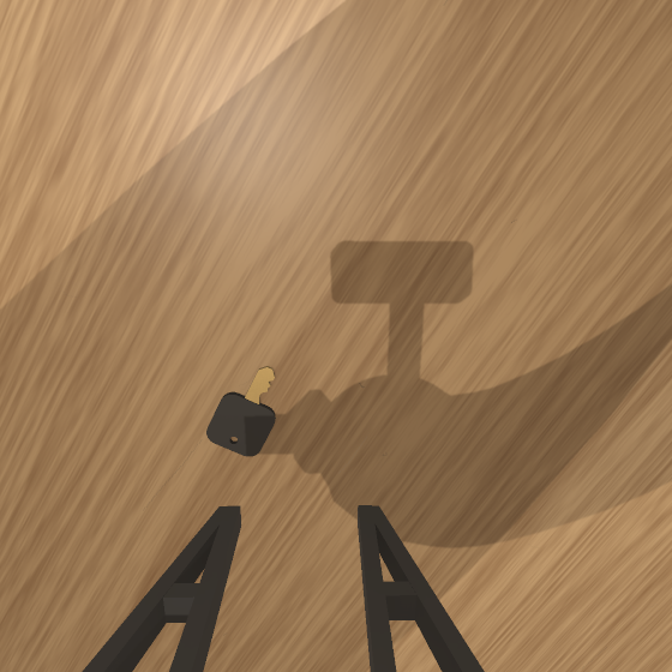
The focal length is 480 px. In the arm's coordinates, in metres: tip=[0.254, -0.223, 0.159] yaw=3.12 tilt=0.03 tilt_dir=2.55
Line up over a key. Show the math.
Key: pixel (244, 418)
Going straight down, the gripper lands at: (308, 348)
Offset right in the picture ≈ -0.030 m
Offset up in the picture ≈ -0.033 m
Picture right, in the arm's axes = (cos(yaw), sin(yaw)) = (cos(3.12), sin(3.12)) = (-1.000, 0.022)
Picture up, in the arm's axes = (-sin(yaw), cos(yaw)) = (-0.022, -1.000)
Move = offset right × picture right + offset up × picture up = -0.030 × (-1.000, 0.022) + (-0.033) × (-0.022, -1.000) = (0.031, 0.032) m
New position = tip + move = (0.254, -0.223) + (0.031, 0.032) = (0.285, -0.191) m
Distance to move = √(0.031² + 0.032²) = 0.045 m
Lined up to begin with (within 0.02 m)? 0.045 ≥ 0.02, so no
